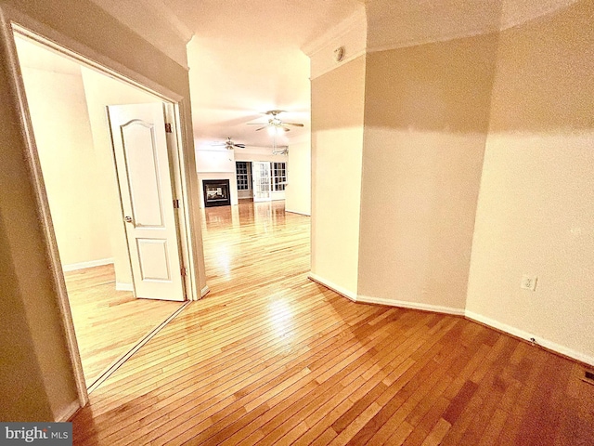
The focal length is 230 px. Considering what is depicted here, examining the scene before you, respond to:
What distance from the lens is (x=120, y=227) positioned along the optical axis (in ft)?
9.04

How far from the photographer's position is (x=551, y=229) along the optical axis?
1776 millimetres

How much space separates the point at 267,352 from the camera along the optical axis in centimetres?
186

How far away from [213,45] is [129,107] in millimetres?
1122

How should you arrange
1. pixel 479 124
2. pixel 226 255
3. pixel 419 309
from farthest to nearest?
pixel 226 255 > pixel 419 309 > pixel 479 124

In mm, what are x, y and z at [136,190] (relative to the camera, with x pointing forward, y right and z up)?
(2469, -1700, 340)

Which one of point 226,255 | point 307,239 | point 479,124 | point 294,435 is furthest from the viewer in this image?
point 307,239

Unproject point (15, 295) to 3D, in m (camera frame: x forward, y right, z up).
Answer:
(1.09, -1.33, -0.34)

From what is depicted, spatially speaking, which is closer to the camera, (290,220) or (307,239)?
(307,239)

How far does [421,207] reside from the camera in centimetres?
223

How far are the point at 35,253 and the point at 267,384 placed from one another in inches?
59.9

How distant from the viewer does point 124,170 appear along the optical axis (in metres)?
2.45

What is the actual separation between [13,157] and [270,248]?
364 cm

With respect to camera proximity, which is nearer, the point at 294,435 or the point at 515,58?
the point at 294,435

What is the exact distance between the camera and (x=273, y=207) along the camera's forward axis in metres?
9.86

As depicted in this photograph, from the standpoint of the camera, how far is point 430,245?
7.47ft

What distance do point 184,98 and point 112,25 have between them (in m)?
0.80

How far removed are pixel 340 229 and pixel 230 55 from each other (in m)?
2.44

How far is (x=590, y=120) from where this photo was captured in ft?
5.12

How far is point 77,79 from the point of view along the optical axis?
336cm

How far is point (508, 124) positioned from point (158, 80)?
2.95 metres

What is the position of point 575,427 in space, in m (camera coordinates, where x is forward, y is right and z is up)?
(1.27, 1.53, -1.12)

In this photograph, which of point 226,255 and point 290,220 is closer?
point 226,255
